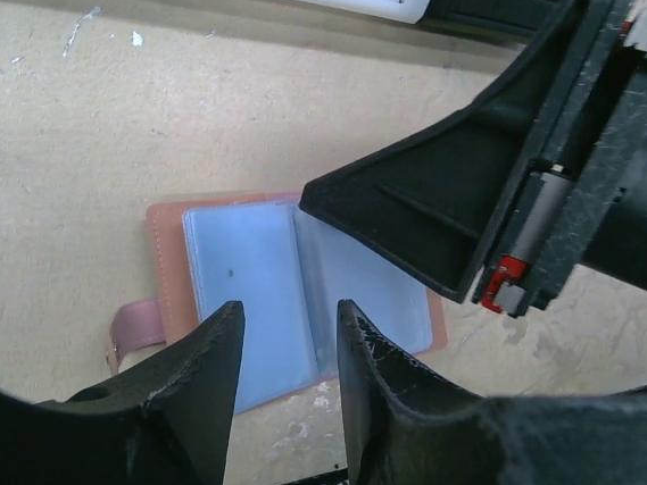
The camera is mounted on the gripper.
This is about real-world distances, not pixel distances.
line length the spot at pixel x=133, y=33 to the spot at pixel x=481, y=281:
19.6 centimeters
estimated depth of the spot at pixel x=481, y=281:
14.9 centimeters
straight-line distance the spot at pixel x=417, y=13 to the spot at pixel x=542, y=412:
25.1 centimeters
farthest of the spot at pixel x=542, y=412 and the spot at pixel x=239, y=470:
the spot at pixel x=239, y=470
